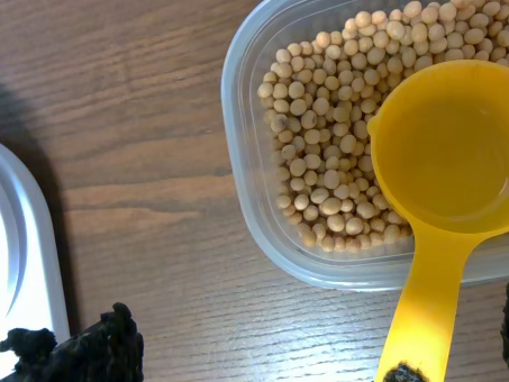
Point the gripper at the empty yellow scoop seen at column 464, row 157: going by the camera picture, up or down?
up
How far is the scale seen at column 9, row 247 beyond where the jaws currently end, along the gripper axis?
roughly 0.10m
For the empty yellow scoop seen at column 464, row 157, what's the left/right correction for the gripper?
right by 0.06m
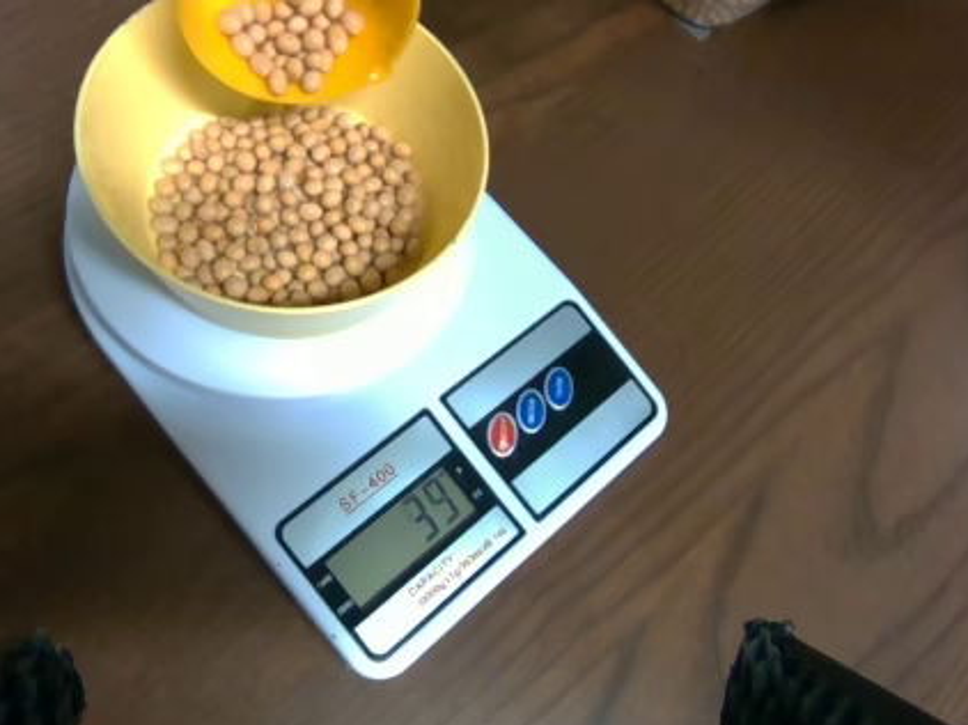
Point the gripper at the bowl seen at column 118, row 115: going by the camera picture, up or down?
up
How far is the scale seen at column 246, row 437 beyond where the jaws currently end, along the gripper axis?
roughly 0.15m
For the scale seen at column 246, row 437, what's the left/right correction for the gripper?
left by 0.05m
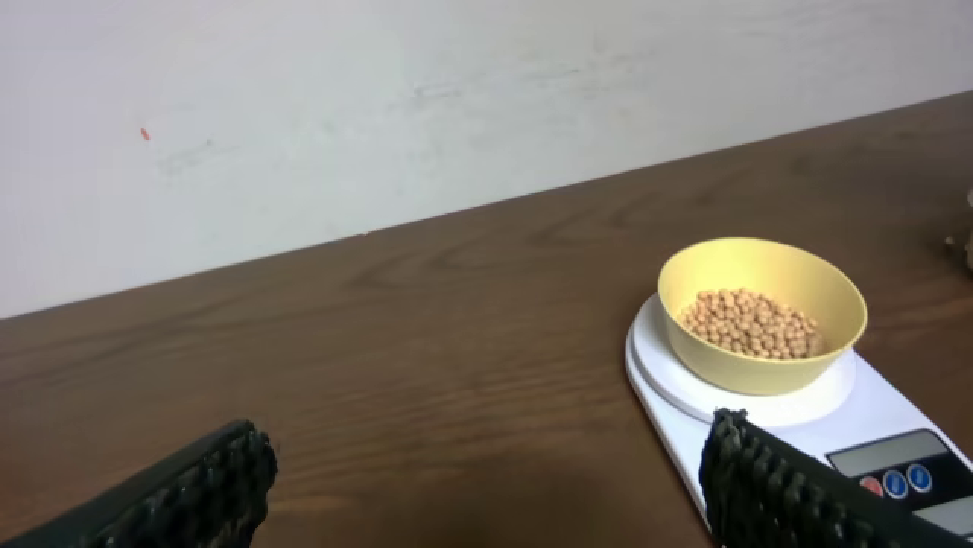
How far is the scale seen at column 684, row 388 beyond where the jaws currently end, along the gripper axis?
roughly 0.19m
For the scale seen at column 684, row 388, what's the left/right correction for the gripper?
right by 0.13m
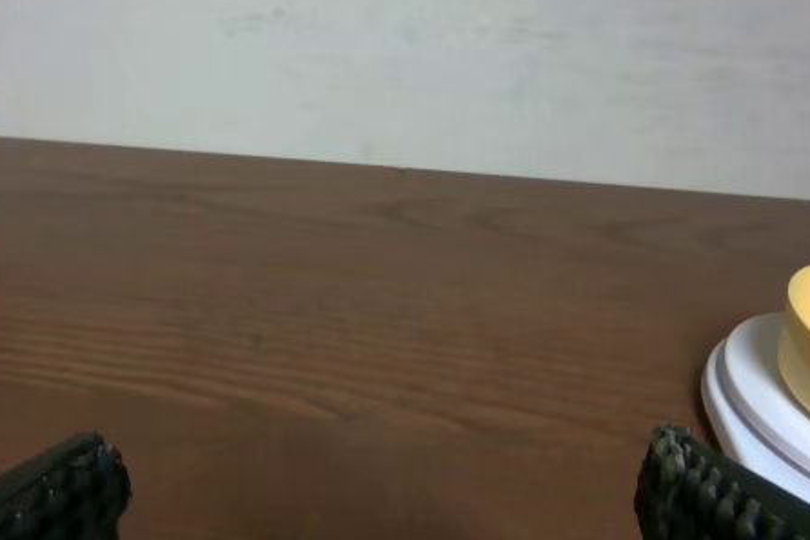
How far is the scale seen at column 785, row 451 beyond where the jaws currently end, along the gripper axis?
roughly 0.14m
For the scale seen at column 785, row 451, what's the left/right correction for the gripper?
right by 0.19m
